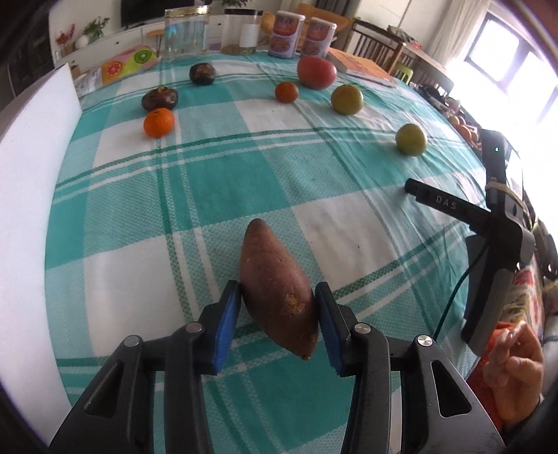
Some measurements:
### What is the larger object in real life, the dark round fruit at column 202, row 73 or the red apple?
red apple

### Which horizontal direction does the dark round fruit at column 202, row 73 take toward the red apple in this image, right or left?
right

### I'm curious, is the brown sweet potato narrower than 70 mm? Answer yes or no.
yes

### Relative to the camera, is the dark round fruit at column 202, row 73 closer or farther than the brown sweet potato?
farther

### Is the brown sweet potato located up or down from the dark round fruit at column 202, row 73, as seen in the picture?
down

### How far should the brown sweet potato at column 278, row 295 move left/right, up/down and forward/back, in the camera's frame, to reach where the red apple at column 316, row 73 is? Answer in millimeters. Count right and up and forward as positive.
(+64, +283, +174)

